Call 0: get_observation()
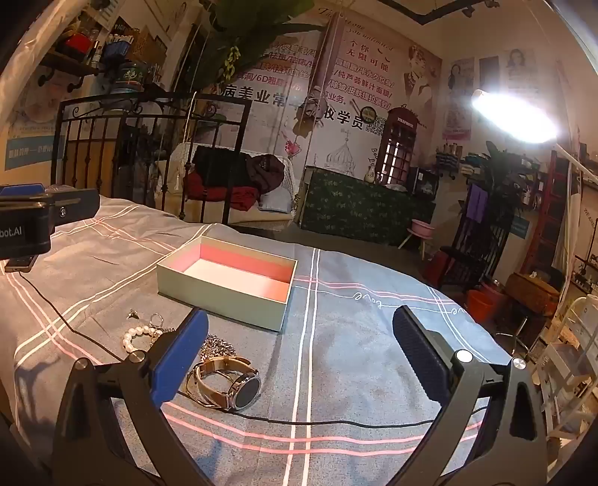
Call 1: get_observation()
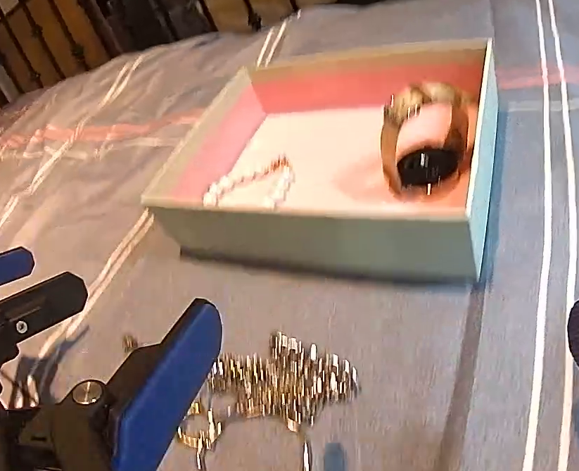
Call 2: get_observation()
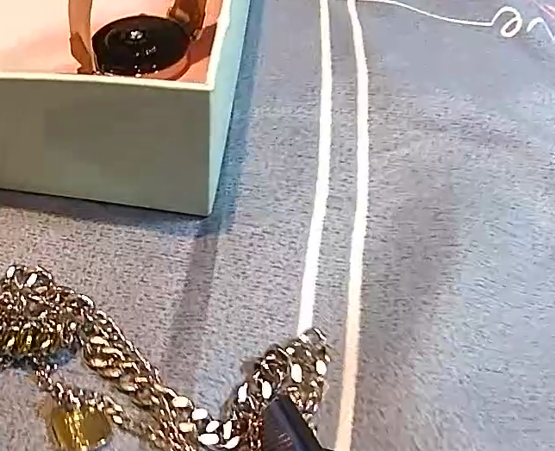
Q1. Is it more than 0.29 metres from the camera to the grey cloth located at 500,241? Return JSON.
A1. {"result": false}

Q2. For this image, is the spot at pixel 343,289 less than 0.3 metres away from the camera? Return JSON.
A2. {"result": true}

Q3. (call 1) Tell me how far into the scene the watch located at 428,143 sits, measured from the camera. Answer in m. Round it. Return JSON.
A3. {"result_m": 0.3}

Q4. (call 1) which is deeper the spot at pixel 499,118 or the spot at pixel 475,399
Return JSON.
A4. {"result": "spot at pixel 499,118"}

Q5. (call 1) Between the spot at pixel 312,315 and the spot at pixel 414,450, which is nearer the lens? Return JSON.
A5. {"result": "spot at pixel 414,450"}

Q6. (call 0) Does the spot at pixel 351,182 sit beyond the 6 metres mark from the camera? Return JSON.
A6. {"result": false}

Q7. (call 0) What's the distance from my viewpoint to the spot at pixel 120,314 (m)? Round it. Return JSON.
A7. {"result_m": 0.2}

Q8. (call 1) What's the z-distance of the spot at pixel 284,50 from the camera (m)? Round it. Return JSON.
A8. {"result_m": 0.5}

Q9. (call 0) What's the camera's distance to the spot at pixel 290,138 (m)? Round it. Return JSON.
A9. {"result_m": 2.7}

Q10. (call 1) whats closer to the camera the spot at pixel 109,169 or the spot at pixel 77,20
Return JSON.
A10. {"result": "spot at pixel 109,169"}

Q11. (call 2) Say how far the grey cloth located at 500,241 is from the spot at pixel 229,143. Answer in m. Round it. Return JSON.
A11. {"result_m": 0.1}

